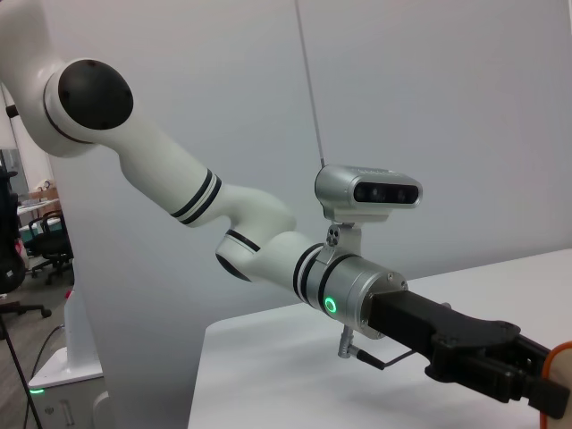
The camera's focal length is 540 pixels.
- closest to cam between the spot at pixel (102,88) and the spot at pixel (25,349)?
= spot at pixel (102,88)
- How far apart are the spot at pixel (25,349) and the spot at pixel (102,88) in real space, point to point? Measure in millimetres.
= 2220
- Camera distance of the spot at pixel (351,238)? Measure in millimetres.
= 517
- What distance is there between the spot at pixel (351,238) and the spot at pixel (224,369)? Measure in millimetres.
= 250
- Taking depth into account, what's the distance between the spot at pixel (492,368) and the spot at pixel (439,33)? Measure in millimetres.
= 602
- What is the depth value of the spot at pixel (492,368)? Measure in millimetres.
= 376
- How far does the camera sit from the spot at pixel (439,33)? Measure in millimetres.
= 832
